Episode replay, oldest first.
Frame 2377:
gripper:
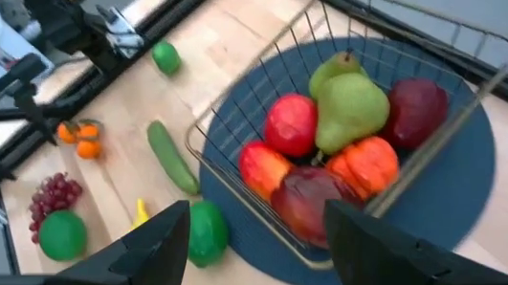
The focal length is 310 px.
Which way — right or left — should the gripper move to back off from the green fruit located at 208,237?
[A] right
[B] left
A
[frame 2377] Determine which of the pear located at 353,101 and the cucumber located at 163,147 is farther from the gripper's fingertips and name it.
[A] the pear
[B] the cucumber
B
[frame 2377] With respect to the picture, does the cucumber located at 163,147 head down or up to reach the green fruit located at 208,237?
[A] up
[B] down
B
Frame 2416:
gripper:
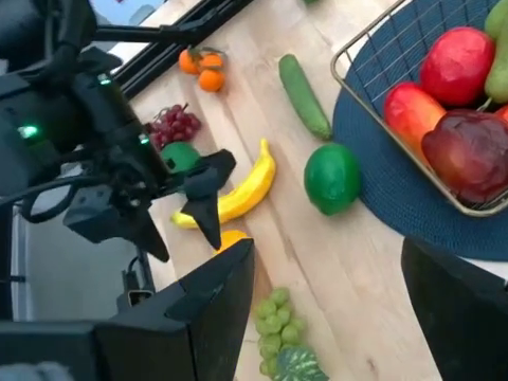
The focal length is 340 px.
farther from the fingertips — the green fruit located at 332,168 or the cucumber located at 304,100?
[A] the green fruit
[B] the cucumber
B
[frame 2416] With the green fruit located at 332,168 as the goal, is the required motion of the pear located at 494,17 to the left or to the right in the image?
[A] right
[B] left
B
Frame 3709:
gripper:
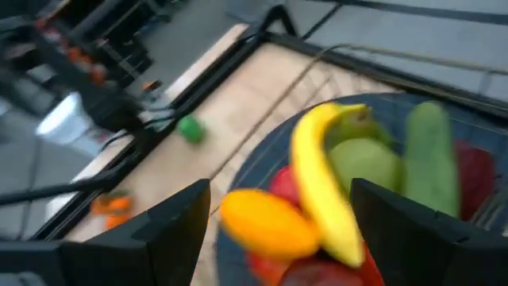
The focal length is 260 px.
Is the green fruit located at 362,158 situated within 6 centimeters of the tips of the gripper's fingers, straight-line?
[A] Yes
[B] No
B
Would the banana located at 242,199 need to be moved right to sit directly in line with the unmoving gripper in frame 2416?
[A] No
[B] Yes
B
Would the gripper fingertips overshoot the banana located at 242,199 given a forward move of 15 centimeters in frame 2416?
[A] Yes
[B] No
B
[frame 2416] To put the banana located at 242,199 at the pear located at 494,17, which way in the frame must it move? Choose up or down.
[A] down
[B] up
B
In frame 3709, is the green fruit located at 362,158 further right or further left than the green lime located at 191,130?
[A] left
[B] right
B
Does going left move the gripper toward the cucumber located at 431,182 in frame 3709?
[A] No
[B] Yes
A
